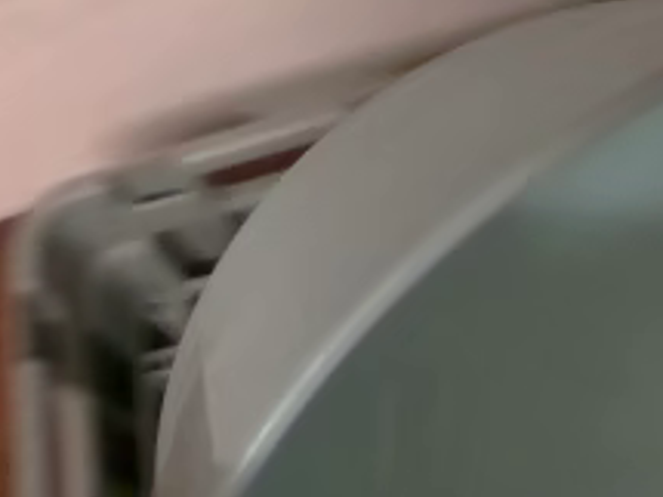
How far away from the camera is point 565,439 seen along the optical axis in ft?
0.487

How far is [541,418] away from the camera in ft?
0.480

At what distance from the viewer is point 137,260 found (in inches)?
15.42

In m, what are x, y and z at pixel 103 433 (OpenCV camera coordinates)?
(-0.086, 0.070, 0.372)

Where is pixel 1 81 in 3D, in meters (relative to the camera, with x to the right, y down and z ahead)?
(-0.139, -0.070, 0.403)

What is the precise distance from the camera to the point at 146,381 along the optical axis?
410 mm

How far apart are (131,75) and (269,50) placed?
0.061 meters

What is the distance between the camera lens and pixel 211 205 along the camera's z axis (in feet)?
1.229

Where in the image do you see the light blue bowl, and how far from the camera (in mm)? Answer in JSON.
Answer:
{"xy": [627, 427], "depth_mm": 150}

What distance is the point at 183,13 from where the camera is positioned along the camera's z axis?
1.302 feet

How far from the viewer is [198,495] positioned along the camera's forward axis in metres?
0.082

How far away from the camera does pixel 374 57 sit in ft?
1.491
